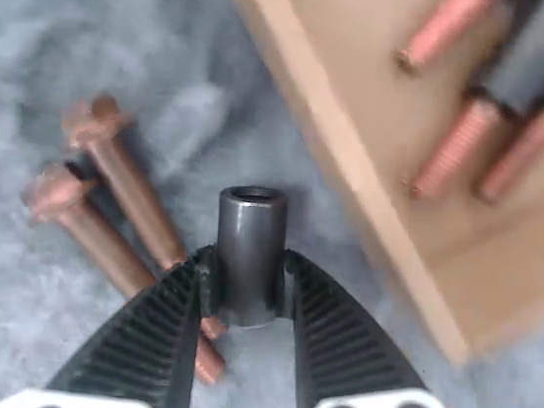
How far would I have to move to get from point [20, 72] to point [399, 180] in a straight line (cm)? Format: JSON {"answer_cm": 11.3}
Estimate how far from the lens point [20, 72] is. (Unit: cm) Format: JSON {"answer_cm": 11.5}
Looking at this photo, what's the depth of point [307, 309] (cm)? Format: JSON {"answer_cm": 10.6}
For point [284, 388] and point [80, 58], which is farther from the camera? Format: JSON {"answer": "point [284, 388]"}
From point [395, 135], how far is point [284, 388] (cm)? Format: JSON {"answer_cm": 9.1}
